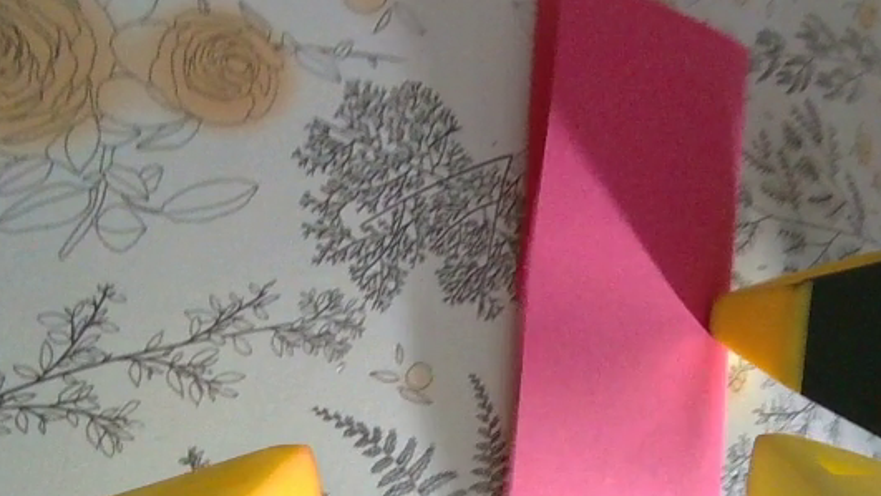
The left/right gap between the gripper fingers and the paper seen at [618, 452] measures 28mm right.
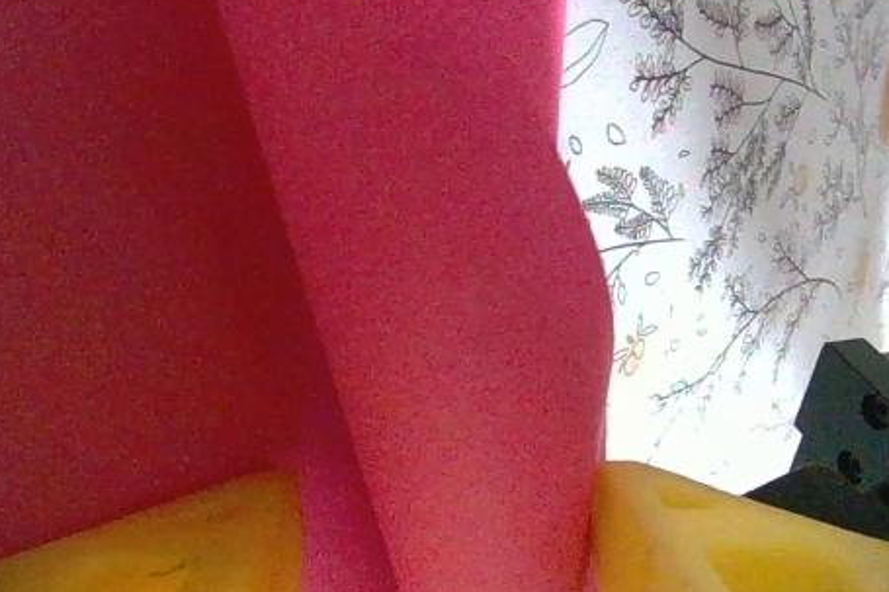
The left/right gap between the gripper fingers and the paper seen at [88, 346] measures 35mm left.
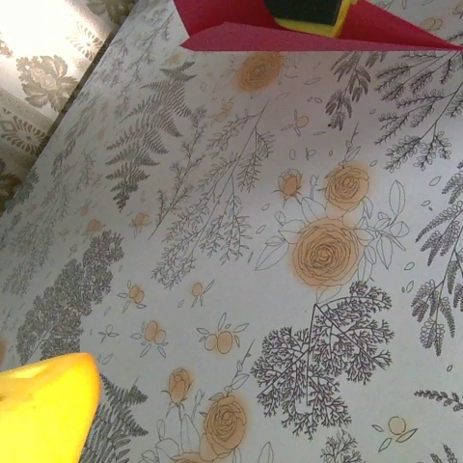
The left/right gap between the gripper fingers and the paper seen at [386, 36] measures 56mm right.
